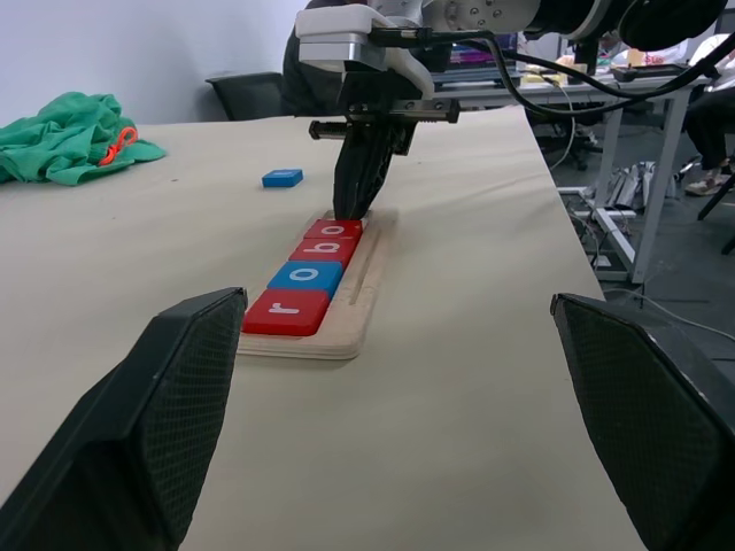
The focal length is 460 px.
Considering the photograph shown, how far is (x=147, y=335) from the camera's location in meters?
0.07

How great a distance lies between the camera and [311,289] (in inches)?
8.10

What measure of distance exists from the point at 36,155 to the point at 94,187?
7.9 centimetres

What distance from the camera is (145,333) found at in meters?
0.07

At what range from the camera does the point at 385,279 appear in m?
0.23

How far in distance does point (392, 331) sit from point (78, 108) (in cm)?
55.1

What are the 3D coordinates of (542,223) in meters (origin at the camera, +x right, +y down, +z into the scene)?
(0.111, -0.036, 0.293)

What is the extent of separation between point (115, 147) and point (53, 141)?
2.53 inches

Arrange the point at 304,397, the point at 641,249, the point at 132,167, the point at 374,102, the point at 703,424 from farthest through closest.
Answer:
the point at 641,249
the point at 132,167
the point at 374,102
the point at 304,397
the point at 703,424

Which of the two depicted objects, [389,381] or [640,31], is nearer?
[389,381]

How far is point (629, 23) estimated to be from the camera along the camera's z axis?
0.29 meters

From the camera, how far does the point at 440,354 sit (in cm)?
17.7

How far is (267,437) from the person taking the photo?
0.459 ft

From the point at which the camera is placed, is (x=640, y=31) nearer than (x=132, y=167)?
Yes

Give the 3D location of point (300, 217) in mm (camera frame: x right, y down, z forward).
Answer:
(-50, -43, 315)

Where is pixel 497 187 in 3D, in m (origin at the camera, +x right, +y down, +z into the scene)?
(0.101, -0.073, 0.361)

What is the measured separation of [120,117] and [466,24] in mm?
479

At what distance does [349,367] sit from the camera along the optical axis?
17.3cm

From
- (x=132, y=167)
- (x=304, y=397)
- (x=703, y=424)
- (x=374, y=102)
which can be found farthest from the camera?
(x=132, y=167)

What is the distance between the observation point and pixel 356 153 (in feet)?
0.95

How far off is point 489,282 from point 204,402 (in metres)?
0.17

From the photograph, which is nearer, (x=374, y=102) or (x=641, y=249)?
(x=374, y=102)

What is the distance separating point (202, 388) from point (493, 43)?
28.1 centimetres
